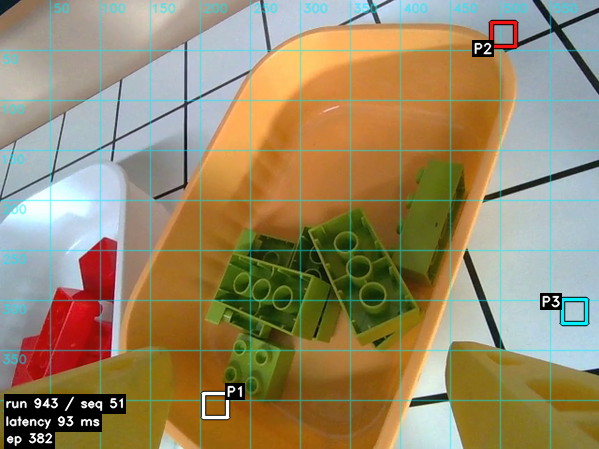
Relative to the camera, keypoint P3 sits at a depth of 17.9cm.
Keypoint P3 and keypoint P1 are 19.4cm apart.
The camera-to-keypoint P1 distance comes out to 20.9cm.
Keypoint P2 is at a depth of 25.2cm.
